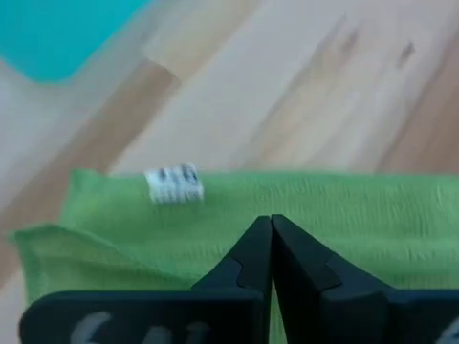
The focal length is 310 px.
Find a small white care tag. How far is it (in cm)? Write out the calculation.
Location: (174, 182)
Opposite edges: (149, 190), (199, 180)
Size in the image = √((199 − 149)² + (190 − 180)²) = 51 px
Physical size ≈ 2.1 cm
Depth = focal length × physical size / size in the image = 310 × 2.1 / 51 = 12.8 cm
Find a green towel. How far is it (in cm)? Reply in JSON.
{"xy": [438, 232], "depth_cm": 11.7}
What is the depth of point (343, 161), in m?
0.135
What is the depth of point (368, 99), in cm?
14.5
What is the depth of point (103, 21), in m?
0.163
